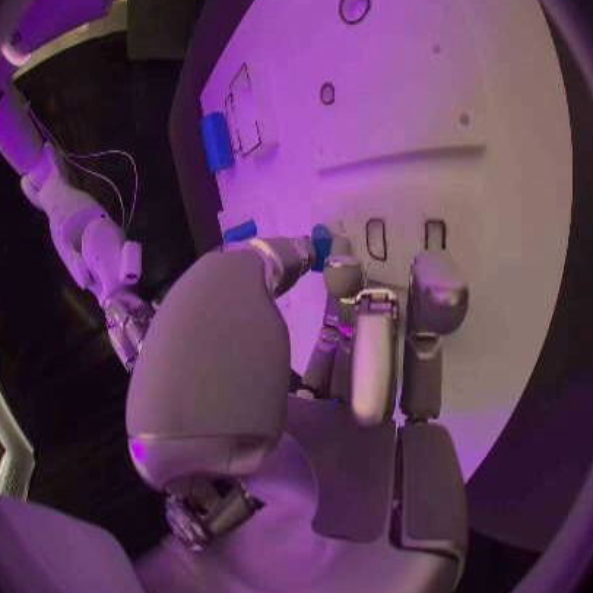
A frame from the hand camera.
- When you look at this picture and think about how far things are from the camera, which would you say is nearer, the spot at pixel <282, 193> or the spot at pixel <345, 102>?
- the spot at pixel <345, 102>
- Checking: how far is the spot at pixel <270, 133> from my camera right now?
- 15.1 cm
- The spot at pixel <262, 184> or the spot at pixel <113, 281>: which one is farther away from the camera?
- the spot at pixel <113, 281>
- How far away does the spot at pixel <301, 323> sit from the point where this was shot?
- 24.0 cm
- Report the depth value at the spot at pixel <114, 303>.
- 23.8 cm
- The spot at pixel <282, 193> to the spot at pixel <345, 102>, how far?
- 9.3 cm
- What is the true 3D distance from the spot at pixel <113, 281> to the spot at pixel <270, 133>?
- 30.4 cm
